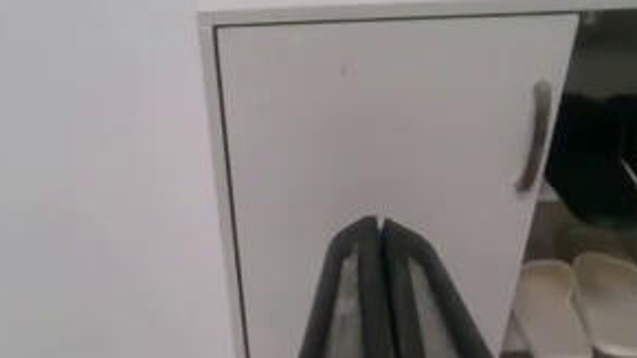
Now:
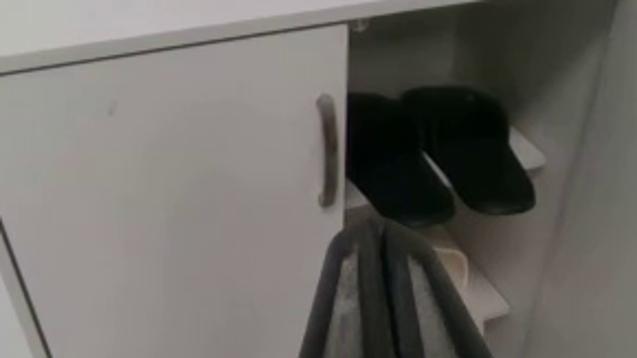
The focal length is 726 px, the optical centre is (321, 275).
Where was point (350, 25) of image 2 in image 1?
[581, 16]
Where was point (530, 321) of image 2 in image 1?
out of view
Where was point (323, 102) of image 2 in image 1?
[541, 88]
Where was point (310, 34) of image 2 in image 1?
[542, 20]
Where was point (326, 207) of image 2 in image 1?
[521, 193]
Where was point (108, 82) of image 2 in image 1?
[349, 44]
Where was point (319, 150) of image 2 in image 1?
[527, 136]
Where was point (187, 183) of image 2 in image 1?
[398, 148]
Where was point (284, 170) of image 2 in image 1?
[490, 149]
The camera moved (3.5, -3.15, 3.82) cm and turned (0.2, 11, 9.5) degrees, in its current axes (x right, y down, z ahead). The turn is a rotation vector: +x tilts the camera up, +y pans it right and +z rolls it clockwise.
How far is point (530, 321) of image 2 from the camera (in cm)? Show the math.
In image 1: out of view, so can't triangulate
Estimated depth ≈ 93.9 cm
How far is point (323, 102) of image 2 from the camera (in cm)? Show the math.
In image 1: (541, 88)
Lens distortion: small
With the camera's turn undone = (541, 88) rotated by (-0.2, -11, -9.5) degrees = (364, 76)
Disparity in x = 364 − 323 = 41 px
Pixels from centre = 364 − 321 = 43 px
Depth = (focal length × move right − pixels from centre × move ahead) / disparity = (726 × 3.5 − 43 × 3.82) / 41 = (2541 − 164.26) / 41 = 2376.74 / 41 = 58.0 cm
